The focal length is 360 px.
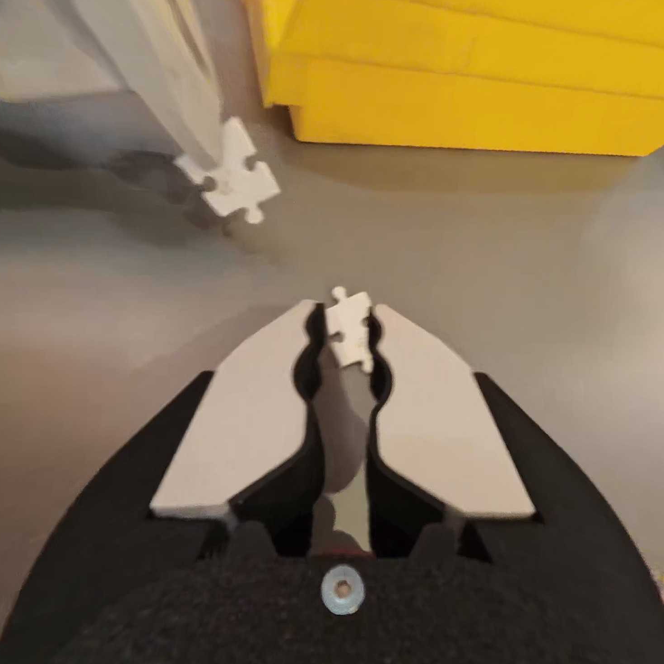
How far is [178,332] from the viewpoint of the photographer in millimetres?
154

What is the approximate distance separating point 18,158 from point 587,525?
22.6cm

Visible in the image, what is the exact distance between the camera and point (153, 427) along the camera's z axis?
3.08 inches

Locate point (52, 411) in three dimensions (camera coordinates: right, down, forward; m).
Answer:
(-0.101, 0.029, 0.136)

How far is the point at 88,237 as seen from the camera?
15.6cm

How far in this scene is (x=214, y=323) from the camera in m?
0.159

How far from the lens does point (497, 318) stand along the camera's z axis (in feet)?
0.638

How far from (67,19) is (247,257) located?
0.091 meters

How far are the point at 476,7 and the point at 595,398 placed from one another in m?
0.191

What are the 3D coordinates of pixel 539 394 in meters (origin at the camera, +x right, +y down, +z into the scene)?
(0.110, 0.033, 0.187)

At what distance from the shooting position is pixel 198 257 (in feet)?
0.542

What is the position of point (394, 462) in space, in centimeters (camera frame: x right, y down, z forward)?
(1.2, 2.6, 7.0)

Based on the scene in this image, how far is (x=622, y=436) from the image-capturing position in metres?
0.192

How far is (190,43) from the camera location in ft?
0.399

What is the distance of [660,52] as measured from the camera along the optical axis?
16.4 cm

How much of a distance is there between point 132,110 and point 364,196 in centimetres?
11.7

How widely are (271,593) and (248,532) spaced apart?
0.038ft
